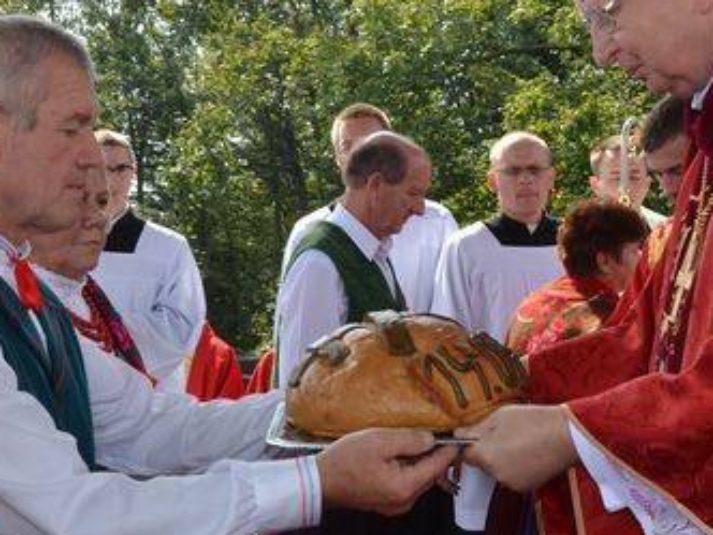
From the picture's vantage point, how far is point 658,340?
3.11 metres

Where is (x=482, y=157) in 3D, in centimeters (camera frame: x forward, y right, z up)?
(2177, 195, 171)

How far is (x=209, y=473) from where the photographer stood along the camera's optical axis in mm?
2795

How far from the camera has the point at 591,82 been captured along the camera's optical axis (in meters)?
19.1

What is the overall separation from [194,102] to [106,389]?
1230 inches

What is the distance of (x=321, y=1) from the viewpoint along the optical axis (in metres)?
29.7

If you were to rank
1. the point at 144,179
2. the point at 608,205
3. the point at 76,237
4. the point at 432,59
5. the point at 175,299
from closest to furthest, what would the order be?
the point at 76,237, the point at 608,205, the point at 175,299, the point at 432,59, the point at 144,179

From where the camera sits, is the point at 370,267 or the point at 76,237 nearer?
the point at 76,237

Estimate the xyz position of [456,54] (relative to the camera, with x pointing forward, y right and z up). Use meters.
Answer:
(21.56, 1.54, 3.28)

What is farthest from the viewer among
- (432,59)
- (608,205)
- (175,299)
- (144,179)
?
(144,179)

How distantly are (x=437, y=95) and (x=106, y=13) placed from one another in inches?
617

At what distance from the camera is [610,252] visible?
5.21 metres

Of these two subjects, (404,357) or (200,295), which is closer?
(404,357)

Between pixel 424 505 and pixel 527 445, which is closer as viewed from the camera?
pixel 527 445

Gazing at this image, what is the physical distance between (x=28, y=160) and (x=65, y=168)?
0.27 feet

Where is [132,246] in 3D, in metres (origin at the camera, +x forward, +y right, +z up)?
(7.01, -1.13, 0.11)

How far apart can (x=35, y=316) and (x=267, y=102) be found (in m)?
25.7

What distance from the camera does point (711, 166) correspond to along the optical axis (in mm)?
3028

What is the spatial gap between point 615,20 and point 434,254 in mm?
5076

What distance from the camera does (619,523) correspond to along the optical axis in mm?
2779

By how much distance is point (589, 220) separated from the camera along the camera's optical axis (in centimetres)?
526

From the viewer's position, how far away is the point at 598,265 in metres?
5.21

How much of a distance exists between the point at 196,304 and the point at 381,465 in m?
4.32
